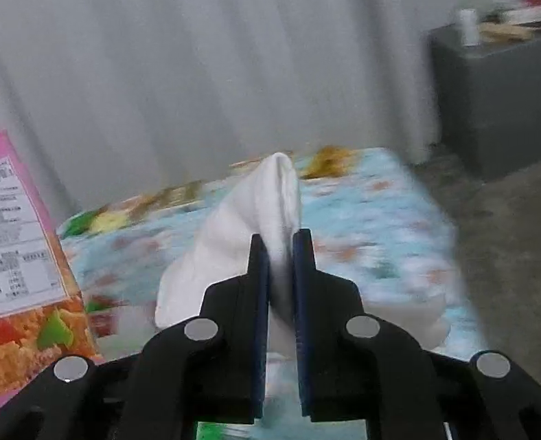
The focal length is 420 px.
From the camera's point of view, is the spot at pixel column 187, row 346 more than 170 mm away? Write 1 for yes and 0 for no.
0
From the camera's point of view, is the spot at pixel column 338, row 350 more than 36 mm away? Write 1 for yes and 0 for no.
1
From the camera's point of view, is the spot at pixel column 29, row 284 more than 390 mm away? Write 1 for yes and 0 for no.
0
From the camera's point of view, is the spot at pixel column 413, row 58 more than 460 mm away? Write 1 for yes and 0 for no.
1
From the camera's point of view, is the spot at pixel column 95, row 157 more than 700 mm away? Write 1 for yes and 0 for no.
1
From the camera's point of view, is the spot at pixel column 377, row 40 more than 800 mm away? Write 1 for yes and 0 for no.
1
